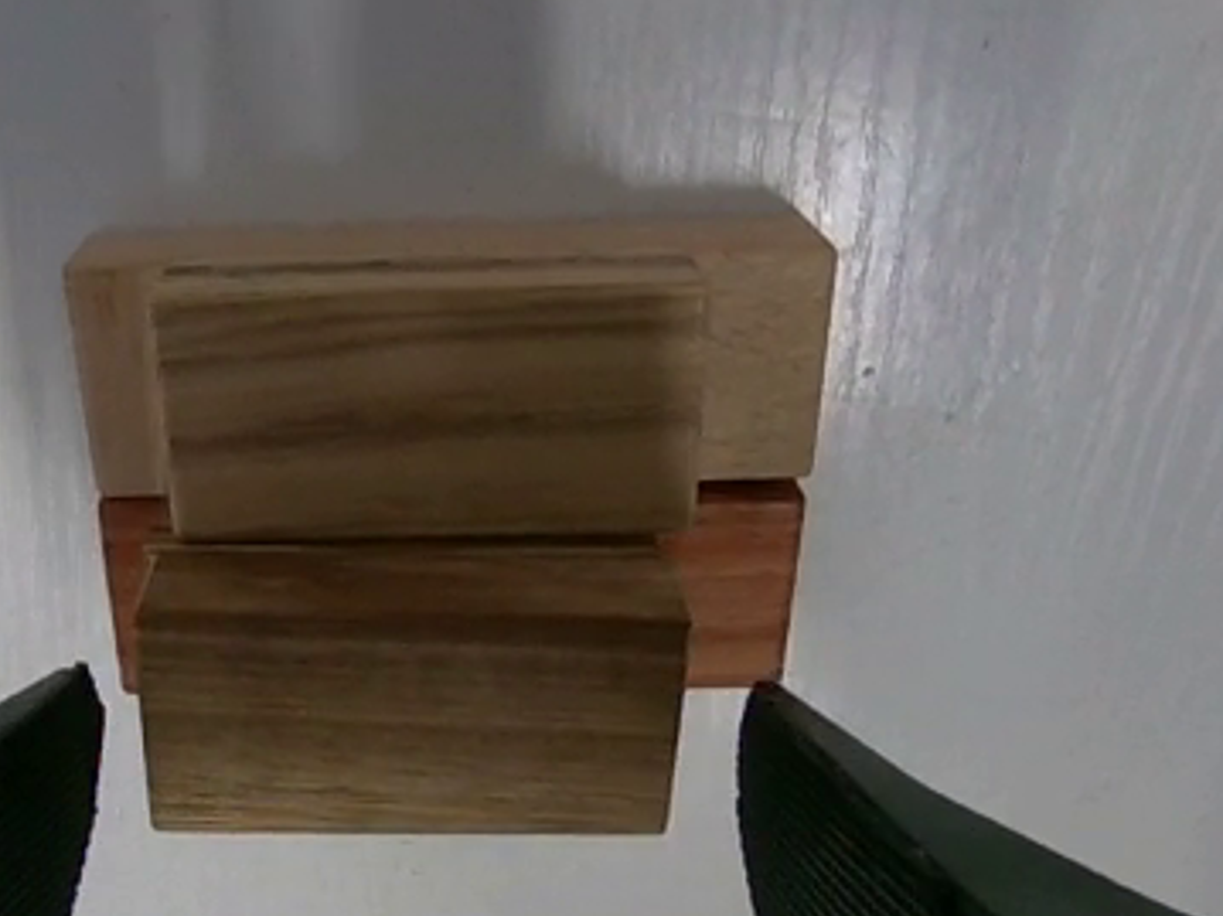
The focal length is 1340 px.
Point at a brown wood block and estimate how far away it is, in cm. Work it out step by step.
Pixel: (390, 686)
Edges: (144, 689), (683, 689)
Size in pixels = 683 - 144 = 539 px
Actual size ~ 5.8 cm
Distance = focal length * actual size / size in pixels = 1340 * 5.8 / 539 = 14.4 cm
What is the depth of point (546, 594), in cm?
14.6
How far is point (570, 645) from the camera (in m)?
0.142
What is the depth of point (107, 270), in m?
0.147
